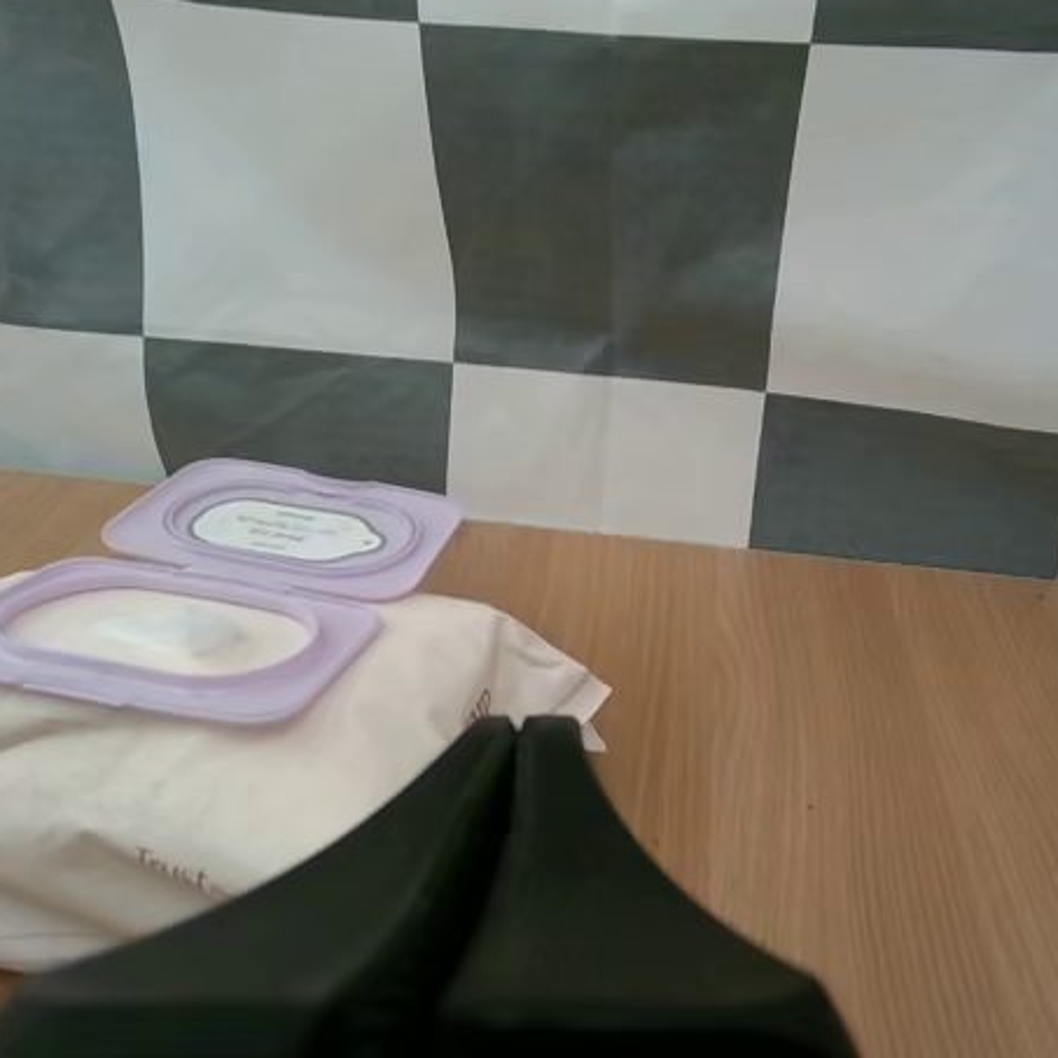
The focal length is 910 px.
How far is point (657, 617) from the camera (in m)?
0.405
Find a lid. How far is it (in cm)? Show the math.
Location: (255, 521)
Edge pixels: (140, 501), (439, 554)
Size in the image = sqrt((439 - 140)^2 + (554 - 501)^2) = 304 px
Actual size: about 10.9 cm
Depth = focal length * actual size / size in the image = 910 * 10.9 / 304 = 32.6 cm
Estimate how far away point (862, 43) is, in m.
0.350
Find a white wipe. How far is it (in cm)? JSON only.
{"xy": [52, 830], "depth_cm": 21.1}
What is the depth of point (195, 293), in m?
0.445
